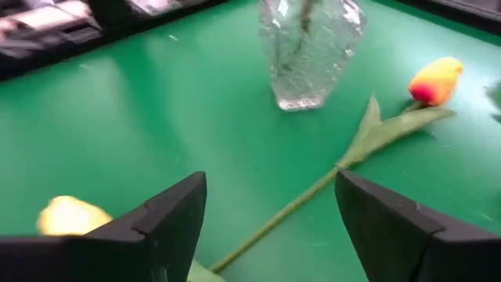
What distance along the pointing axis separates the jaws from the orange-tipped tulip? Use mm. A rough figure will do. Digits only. 125
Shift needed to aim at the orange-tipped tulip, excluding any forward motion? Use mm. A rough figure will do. right 150, up 26
